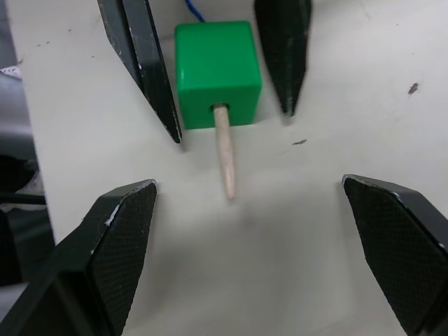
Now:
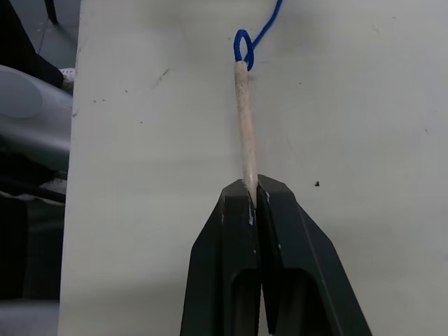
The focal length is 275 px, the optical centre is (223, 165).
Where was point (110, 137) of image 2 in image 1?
[63, 75]
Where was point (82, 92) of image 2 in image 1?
[23, 38]
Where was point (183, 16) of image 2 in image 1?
out of view
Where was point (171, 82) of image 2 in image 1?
hidden
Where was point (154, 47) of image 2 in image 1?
out of view
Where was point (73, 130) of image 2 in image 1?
[23, 76]
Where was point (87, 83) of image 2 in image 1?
[26, 29]
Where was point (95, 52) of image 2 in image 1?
out of view
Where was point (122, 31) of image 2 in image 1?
out of view
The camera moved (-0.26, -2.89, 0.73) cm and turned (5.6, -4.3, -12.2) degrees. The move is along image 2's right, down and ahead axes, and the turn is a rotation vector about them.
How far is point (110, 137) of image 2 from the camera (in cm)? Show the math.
In image 1: (63, 75)
Lens distortion: small
With the camera's turn undone = (63, 75) rotated by (-5.6, 4.3, 12.2) degrees = (112, 79)
Disparity in y = 79 - 137 = -58 px
Pixels from centre = 79 - 165 = -86 px
Depth = (focal length * move down - pixels from centre * move ahead) / disparity = (275 * (-2.89) - (-86) * 0.73) / (-58) = (-794.75 - (-62.78)) / (-58) = -731.97 / (-58) = 12.6 cm
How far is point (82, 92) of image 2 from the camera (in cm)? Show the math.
In image 1: (23, 38)
Lens distortion: small
With the camera's turn undone = (23, 38) rotated by (-5.6, 4.3, 12.2) degrees = (86, 41)
Disparity in y = 41 - 92 = -51 px
Pixels from centre = 41 - 165 = -124 px
Depth = (focal length * move down - pixels from centre * move ahead) / disparity = (275 * (-2.89) - (-124) * 0.73) / (-51) = (-794.75 - (-90.52)) / (-51) = -704.23 / (-51) = 13.8 cm
